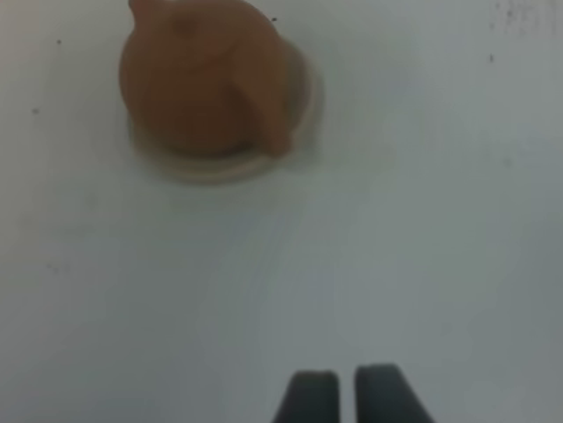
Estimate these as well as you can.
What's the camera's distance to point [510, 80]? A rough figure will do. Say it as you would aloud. four hundred forty-six millimetres
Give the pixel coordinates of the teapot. [203, 70]
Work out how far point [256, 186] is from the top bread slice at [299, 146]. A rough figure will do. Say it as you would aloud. no top bread slice in this image
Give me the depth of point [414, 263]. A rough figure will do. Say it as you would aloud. three hundred ninety-two millimetres
